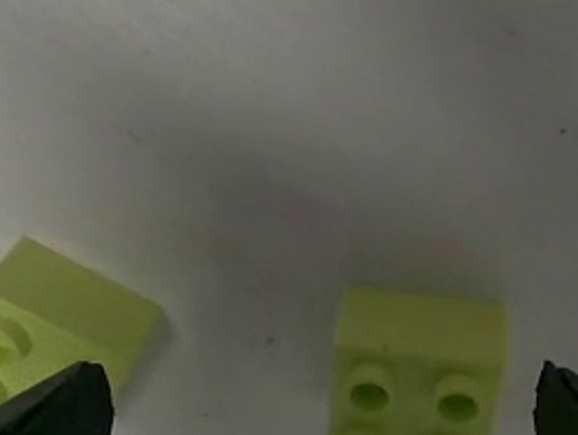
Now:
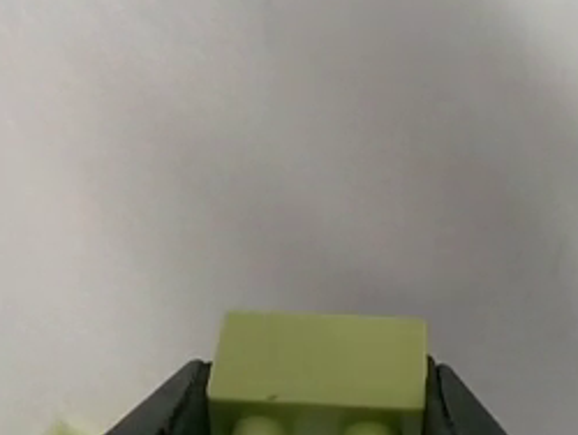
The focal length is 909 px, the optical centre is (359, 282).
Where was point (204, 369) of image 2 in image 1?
on the gripper
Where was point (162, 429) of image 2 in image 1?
on the gripper
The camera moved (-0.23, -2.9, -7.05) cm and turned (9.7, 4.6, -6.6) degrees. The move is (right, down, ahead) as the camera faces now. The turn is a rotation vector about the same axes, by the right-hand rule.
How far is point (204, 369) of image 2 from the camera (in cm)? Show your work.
Same point in image 1: it moves with the camera, so can't triangulate
Estimated depth ≈ 13.9 cm
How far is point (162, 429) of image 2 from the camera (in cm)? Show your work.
Same point in image 1: it moves with the camera, so can't triangulate
Estimated depth ≈ 11.1 cm
